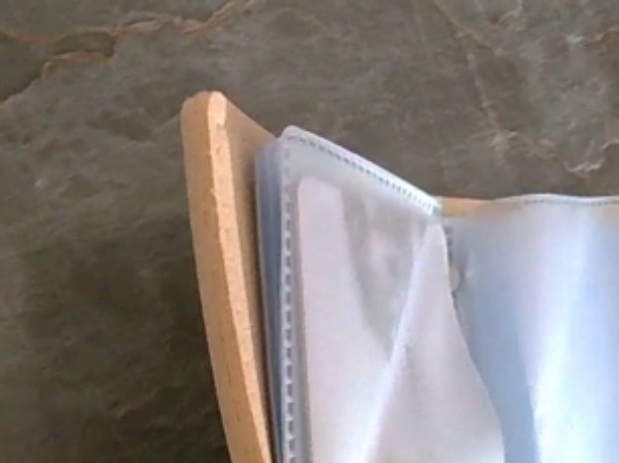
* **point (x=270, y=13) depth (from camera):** 0.150 m
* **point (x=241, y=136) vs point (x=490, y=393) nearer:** Point (x=241, y=136)
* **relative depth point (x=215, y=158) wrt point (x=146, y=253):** -0.039 m
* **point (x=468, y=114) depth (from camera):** 0.171 m
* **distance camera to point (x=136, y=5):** 0.136 m
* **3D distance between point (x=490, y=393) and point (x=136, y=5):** 0.089 m
